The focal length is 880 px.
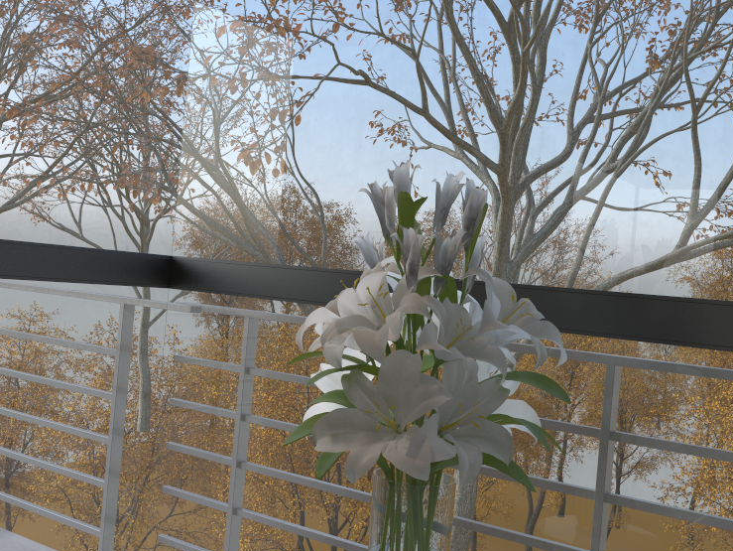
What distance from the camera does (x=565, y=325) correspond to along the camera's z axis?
1815 millimetres

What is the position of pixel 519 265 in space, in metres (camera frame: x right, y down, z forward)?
(2.51, -0.16, 14.43)

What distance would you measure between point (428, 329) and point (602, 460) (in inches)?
167

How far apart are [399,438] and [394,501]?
128mm

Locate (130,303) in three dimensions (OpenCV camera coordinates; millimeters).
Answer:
(-2033, 239, 7592)

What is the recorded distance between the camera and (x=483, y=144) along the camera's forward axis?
13.9 ft

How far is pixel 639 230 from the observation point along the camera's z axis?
145 inches

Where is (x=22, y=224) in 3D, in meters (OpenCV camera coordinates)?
(-1.79, -0.26, 4.59)

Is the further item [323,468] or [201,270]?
[201,270]

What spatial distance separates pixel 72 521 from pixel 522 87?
835 centimetres

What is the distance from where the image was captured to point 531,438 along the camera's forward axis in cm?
5055

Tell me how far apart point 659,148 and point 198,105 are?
2.77 meters

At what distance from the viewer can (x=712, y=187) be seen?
347 cm

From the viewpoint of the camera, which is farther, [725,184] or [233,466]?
[725,184]

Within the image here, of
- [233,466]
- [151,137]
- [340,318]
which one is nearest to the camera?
[340,318]

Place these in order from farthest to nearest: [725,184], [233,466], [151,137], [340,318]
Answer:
[151,137]
[725,184]
[233,466]
[340,318]

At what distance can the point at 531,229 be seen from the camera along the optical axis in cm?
1600

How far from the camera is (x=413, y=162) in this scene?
4.44m

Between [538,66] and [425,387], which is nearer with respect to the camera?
[425,387]

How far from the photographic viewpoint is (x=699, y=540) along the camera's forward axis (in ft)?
159

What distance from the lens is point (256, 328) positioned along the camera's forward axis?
23.5 ft

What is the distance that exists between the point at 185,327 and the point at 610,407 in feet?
8.48

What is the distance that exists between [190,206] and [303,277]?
13.4 metres
